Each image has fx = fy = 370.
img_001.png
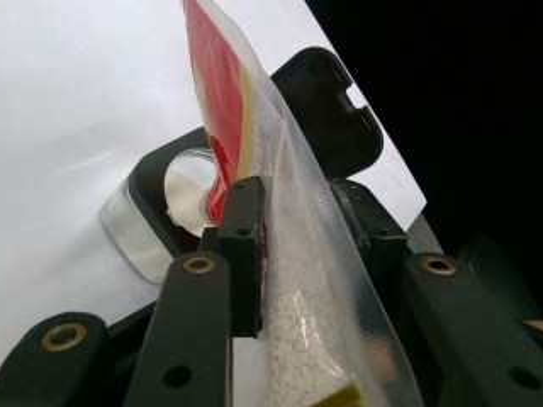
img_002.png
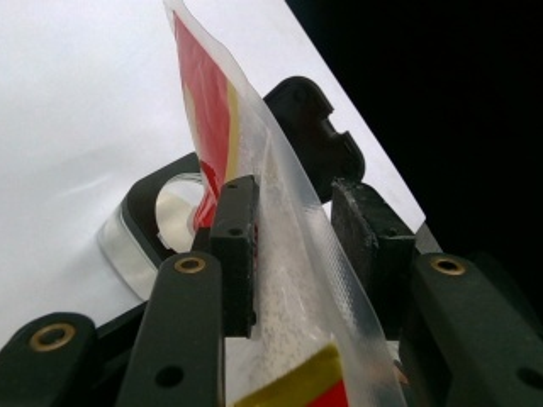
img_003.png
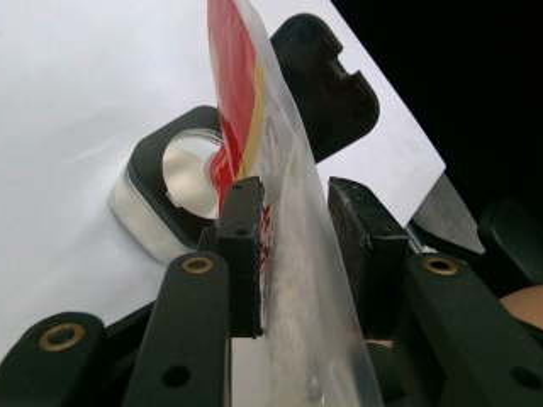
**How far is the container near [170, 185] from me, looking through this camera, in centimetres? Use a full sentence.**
From the lens, the container near [170, 185] is about 20.6 cm away.

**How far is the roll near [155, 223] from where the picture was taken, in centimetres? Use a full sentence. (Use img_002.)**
The camera's distance to the roll near [155, 223] comes out to 20.5 cm.

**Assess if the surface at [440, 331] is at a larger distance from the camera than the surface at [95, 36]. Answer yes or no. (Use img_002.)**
no

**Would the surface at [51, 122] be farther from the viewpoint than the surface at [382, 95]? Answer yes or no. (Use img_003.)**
no

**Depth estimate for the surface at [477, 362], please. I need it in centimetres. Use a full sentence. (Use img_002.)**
The range from the camera to the surface at [477, 362] is 5.3 cm.

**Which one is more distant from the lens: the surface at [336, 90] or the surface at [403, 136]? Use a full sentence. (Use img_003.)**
Of the two, the surface at [336, 90] and the surface at [403, 136], the farther is the surface at [403, 136].

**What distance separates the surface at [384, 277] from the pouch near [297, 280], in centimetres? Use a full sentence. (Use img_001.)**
From the surface at [384, 277] to the pouch near [297, 280] it is 1.9 cm.

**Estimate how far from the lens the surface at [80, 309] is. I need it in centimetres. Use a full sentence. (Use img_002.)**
The surface at [80, 309] has a depth from the camera of 24.1 cm.

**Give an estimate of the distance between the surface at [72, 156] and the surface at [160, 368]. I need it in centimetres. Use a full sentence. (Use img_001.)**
The vector from the surface at [72, 156] to the surface at [160, 368] has a length of 24.4 cm.

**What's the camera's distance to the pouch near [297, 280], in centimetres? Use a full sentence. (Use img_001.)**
Seen from the camera, the pouch near [297, 280] lies at a depth of 8.1 cm.

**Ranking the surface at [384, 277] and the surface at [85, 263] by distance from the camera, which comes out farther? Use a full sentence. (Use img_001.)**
As for the surface at [384, 277] and the surface at [85, 263], the farther away is the surface at [85, 263].

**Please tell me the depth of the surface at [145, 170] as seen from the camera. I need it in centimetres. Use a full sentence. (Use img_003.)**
The camera sees the surface at [145, 170] at a depth of 19.8 cm.

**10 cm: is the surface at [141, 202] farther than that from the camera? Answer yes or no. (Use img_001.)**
yes

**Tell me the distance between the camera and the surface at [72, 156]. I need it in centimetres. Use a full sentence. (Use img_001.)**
Measured from the camera, the surface at [72, 156] is 25.3 cm away.

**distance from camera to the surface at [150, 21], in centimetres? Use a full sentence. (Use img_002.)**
The camera sees the surface at [150, 21] at a depth of 35.1 cm.

